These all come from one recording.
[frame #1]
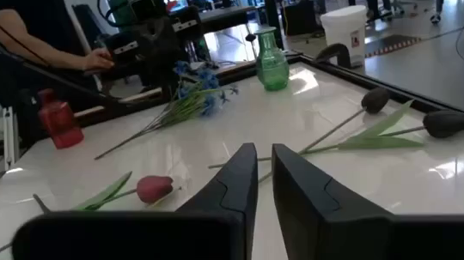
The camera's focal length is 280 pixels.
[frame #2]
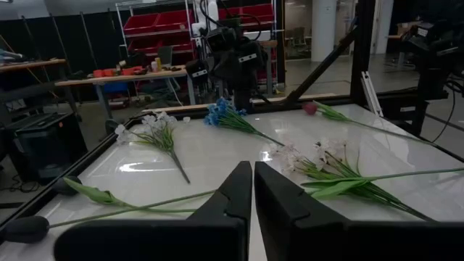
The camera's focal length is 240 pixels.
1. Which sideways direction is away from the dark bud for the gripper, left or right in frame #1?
Left
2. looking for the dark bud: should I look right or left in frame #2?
Left
